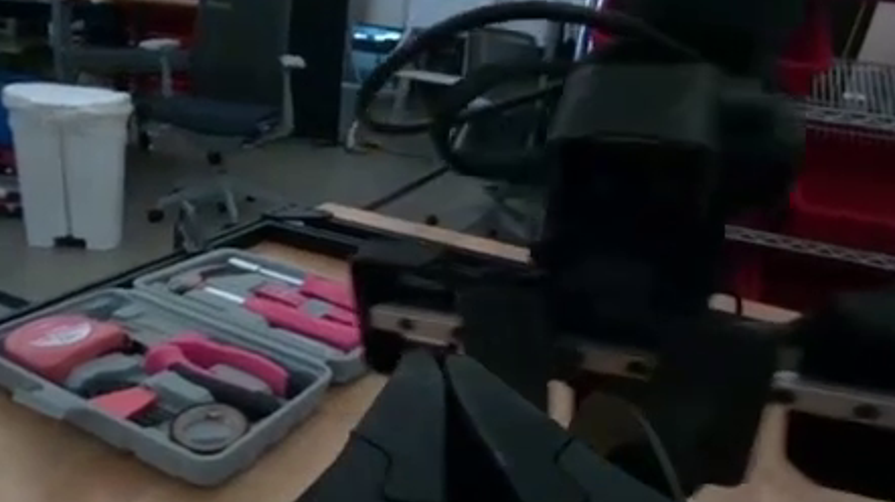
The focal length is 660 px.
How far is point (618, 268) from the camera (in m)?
0.203
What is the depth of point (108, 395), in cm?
37.5
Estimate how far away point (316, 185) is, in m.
3.549
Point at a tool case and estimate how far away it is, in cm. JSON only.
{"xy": [156, 322], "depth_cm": 46.1}
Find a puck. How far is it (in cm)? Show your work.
Location: (211, 426)
Opposite edges: (171, 428), (246, 428)
Size in the image = 246 - 171 = 75 px
Real size: about 4.1 cm
Distance from the camera = focal length * real size / size in the image = 660 * 4.1 / 75 = 36.1 cm
